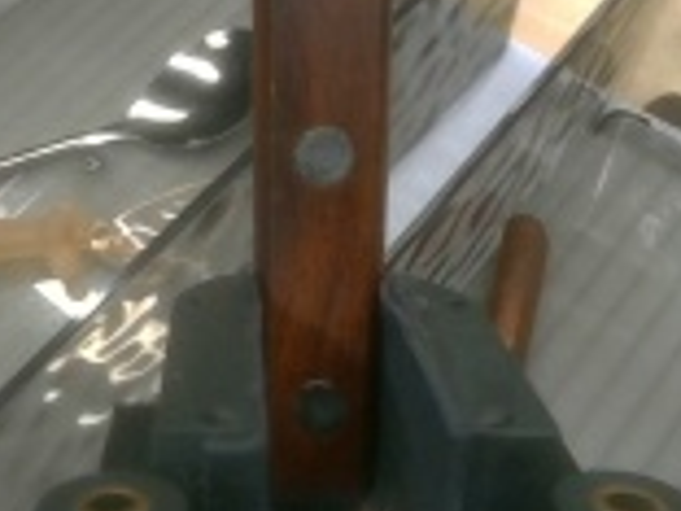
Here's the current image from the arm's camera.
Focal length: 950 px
What is the distance between the camera and the point at <329, 290>?
A. 4.5 centimeters
B. 8.9 centimeters
B.
Between the point at <10, 294> and the fork at <320, 159>, what's the distance?
A. 12.8 centimeters
B. 21.6 centimeters
B.
depth of the fork at <320, 159>
A. 8.8 centimeters
B. 17.5 centimeters
A.
How far off is the point at <416, 58> from whoever took this picture?
A. 14.5 centimeters
B. 7.9 centimeters
C. 26.5 centimeters
D. 48.5 centimeters
C.
What's the distance from my viewpoint to the point at <115, 395>?
A. 23.0 centimeters
B. 10.6 centimeters
C. 7.2 centimeters
D. 15.6 centimeters
A.
Which would the camera see as farther away: the point at <272, 211> or the point at <10, 294>?
A. the point at <10, 294>
B. the point at <272, 211>
A.
Estimate, in the real 3D scene, the distance from the point at <272, 211> to the point at <329, 290>.
0.9 centimeters
Looking at this photo, is the point at <508, 146> farther from the camera than the point at <194, 50>?
A. Yes
B. No
B.
